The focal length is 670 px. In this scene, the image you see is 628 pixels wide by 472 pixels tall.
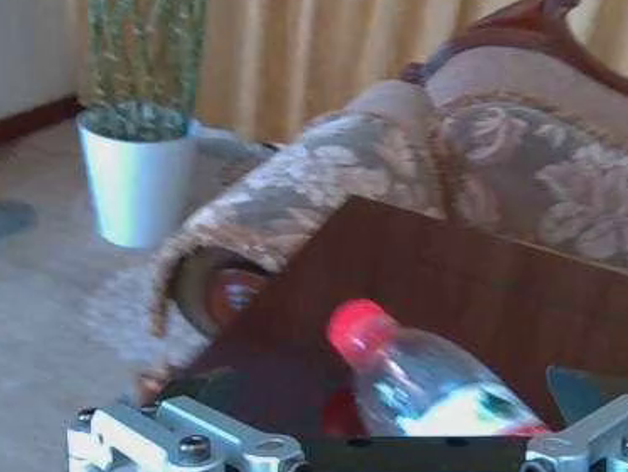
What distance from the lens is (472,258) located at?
1.648ft

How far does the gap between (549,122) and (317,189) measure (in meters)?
0.610

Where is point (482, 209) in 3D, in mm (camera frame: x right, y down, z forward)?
(363, -56, 1407)

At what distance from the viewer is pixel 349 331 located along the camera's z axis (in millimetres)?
344

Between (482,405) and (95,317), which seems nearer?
(482,405)

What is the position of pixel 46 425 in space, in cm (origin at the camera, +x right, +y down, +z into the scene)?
(-53.8, 38.2, 138.1)

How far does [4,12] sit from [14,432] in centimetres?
159.4

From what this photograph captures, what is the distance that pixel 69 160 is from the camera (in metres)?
2.435

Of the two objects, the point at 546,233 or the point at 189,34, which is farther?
the point at 189,34

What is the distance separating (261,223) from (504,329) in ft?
1.829

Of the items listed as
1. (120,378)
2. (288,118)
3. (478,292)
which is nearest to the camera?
(478,292)

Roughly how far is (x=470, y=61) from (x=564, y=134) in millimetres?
330

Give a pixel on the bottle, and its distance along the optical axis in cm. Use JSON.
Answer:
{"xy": [416, 378], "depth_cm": 29.7}

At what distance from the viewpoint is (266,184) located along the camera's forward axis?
3.475ft

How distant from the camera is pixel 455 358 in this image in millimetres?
301

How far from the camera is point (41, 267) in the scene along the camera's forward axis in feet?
6.097

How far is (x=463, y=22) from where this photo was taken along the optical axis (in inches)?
82.94

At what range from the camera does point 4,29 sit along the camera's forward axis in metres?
2.365
